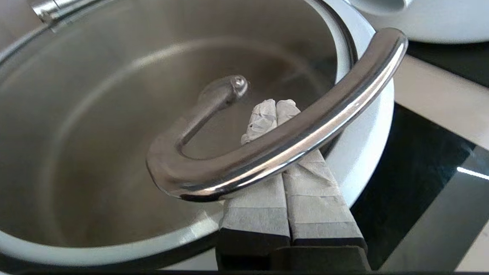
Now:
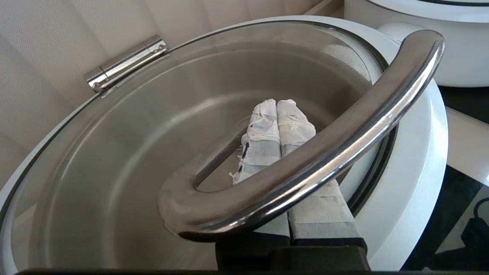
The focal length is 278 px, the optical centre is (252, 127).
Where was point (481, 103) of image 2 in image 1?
[464, 60]
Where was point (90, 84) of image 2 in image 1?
[36, 11]
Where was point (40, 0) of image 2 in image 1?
out of view
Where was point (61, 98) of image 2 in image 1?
[1, 25]
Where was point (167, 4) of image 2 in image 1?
out of view
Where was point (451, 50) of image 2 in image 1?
out of view
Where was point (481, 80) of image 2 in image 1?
[466, 35]
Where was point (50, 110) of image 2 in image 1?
out of view
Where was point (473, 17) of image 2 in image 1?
out of view
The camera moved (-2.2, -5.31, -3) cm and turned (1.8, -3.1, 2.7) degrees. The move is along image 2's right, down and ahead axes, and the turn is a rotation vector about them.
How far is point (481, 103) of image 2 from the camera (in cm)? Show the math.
Same point in image 1: (464, 60)
Lens distortion: small
With the camera's turn undone = (464, 60) rotated by (-1.8, 3.1, -2.7) degrees = (484, 56)
Parallax in y = 56 − 103 = -47 px
Pixels from centre = 56 − 127 = -71 px
Depth = (focal length × move down − pixels from centre × move ahead) ÷ parallax = (278 × (-5.31) − (-71) × (-3)) ÷ (-47) = (-1476.18 − 213) ÷ (-47) = -1689.18 ÷ (-47) = 35.9 cm
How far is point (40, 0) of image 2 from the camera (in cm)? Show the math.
Same point in image 1: out of view, so can't triangulate
Depth ≈ 29.9 cm
